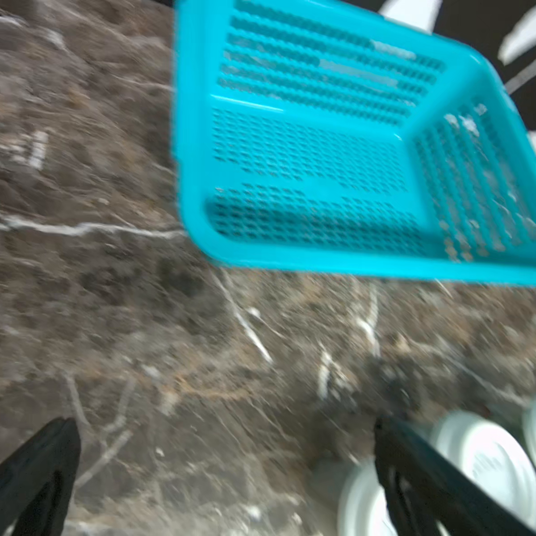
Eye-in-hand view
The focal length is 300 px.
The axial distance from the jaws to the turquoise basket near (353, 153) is 13.1 inches.
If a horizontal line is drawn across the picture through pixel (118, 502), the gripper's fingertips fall above it.
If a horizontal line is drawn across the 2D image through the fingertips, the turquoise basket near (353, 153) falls above it.
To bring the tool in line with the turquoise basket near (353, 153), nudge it right.
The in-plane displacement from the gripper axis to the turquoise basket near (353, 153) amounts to 6.4 inches right and 1.1 inches up.
